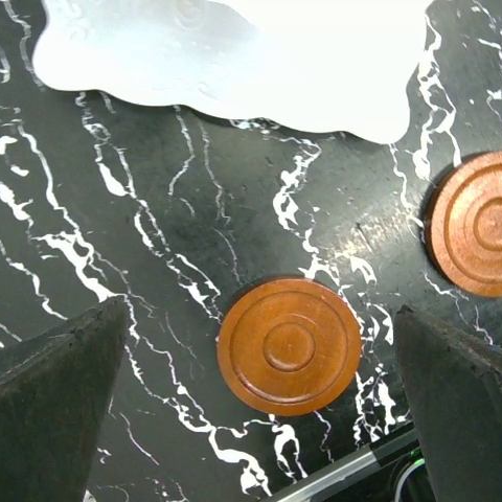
What is the distance that the fingertips are from the brown round coaster at (x=290, y=342)? Answer in mm. Just the number. 204
